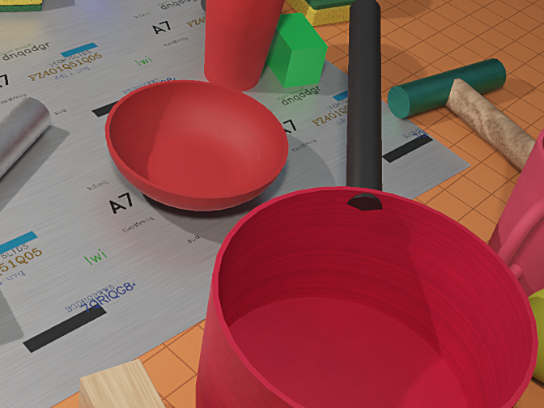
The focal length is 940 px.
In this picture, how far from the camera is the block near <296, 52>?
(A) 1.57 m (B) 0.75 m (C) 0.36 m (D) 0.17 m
B
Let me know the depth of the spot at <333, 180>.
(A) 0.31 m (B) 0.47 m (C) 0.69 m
C
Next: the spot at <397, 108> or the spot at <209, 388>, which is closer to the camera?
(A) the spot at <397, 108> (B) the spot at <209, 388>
B
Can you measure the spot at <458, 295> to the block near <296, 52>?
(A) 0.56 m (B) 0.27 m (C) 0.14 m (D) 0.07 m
B
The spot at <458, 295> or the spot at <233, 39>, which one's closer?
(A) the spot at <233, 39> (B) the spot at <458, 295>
B
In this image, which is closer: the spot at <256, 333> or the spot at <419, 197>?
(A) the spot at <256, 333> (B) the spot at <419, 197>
A
